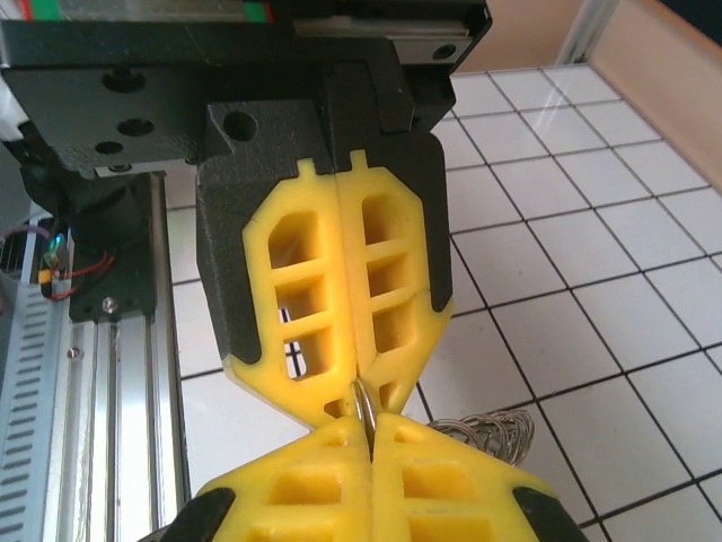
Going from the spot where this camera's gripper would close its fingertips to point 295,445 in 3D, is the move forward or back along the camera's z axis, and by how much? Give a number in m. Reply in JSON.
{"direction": "back", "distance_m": 0.017}

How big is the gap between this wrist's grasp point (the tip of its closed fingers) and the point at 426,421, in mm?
305

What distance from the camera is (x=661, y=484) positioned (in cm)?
36.8

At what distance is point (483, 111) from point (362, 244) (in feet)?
2.075

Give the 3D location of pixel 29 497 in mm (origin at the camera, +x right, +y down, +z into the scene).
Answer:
(-238, 159, 318)

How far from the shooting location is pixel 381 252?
0.307 feet

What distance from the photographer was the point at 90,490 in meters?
0.324

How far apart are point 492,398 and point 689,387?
200mm

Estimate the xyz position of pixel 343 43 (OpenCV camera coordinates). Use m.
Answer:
(-0.003, -0.046, 0.088)

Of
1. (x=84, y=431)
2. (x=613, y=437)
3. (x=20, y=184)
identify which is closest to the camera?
(x=84, y=431)

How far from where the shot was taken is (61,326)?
0.393m

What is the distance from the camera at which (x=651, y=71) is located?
69.9 cm

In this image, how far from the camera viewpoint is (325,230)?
8.8 cm

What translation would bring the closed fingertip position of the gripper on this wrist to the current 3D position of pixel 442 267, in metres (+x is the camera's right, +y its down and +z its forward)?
(0.016, -0.036, 0.007)

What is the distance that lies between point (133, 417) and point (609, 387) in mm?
420

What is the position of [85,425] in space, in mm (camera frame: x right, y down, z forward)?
(-218, 118, 349)

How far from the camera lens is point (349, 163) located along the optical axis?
88 mm

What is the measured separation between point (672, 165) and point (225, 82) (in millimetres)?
723

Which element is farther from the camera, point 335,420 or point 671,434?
point 671,434

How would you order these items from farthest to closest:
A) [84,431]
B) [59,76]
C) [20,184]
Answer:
[20,184], [84,431], [59,76]

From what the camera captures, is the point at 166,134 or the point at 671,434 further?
the point at 671,434

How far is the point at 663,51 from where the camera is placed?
0.674m

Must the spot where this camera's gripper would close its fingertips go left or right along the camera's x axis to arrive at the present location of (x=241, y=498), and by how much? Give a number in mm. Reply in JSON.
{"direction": "left", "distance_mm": 18}

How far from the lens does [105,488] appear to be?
326mm

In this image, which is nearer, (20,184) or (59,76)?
(59,76)

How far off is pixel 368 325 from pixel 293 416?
24 mm
